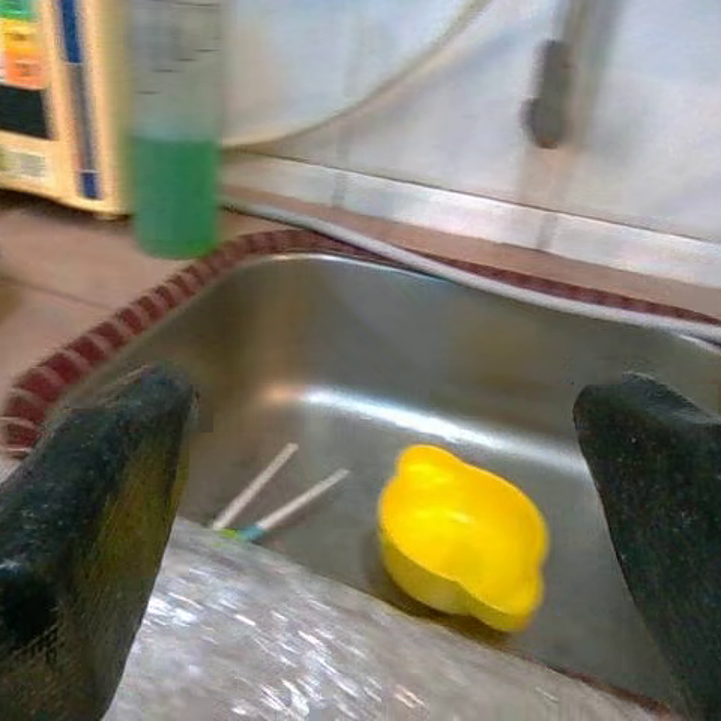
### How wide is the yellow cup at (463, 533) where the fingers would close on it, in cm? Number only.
11.1

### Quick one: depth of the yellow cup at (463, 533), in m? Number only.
0.393

